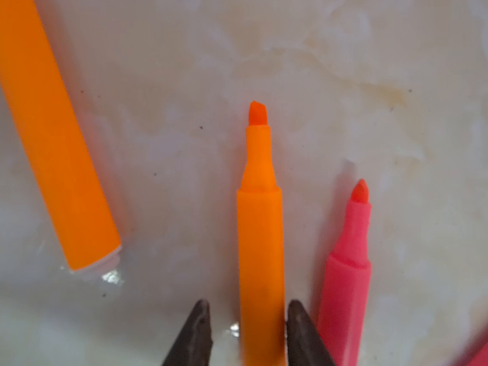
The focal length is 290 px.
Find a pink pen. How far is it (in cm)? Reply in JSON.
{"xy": [346, 297], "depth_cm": 9.6}
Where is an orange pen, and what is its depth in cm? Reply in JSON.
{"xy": [259, 252], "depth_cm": 8.6}
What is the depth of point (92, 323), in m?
0.099
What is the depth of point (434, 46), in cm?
10.4
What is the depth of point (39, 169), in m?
0.080
